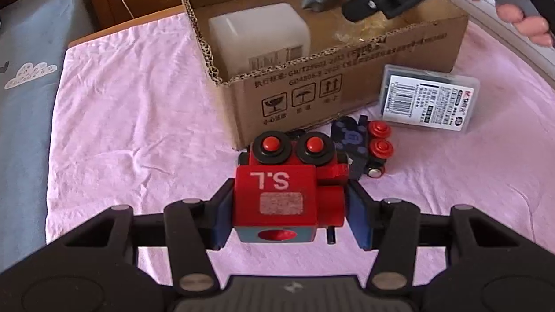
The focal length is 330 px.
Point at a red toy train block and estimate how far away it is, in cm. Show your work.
Position in the image: (288, 189)
Opposite edges: (234, 186), (343, 187)
Size in pixels = √((343 − 234)² + (187 − 186)²) = 109 px
Physical size ≈ 4.6 cm
Depth = focal length × physical size / size in pixels = 330 × 4.6 / 109 = 13.9 cm
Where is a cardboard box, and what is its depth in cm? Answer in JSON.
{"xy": [339, 79], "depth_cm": 26.1}
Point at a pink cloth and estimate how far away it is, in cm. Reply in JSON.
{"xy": [136, 139], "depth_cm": 28.2}
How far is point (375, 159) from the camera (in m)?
0.235
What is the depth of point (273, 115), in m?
0.255
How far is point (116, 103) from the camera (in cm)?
31.5
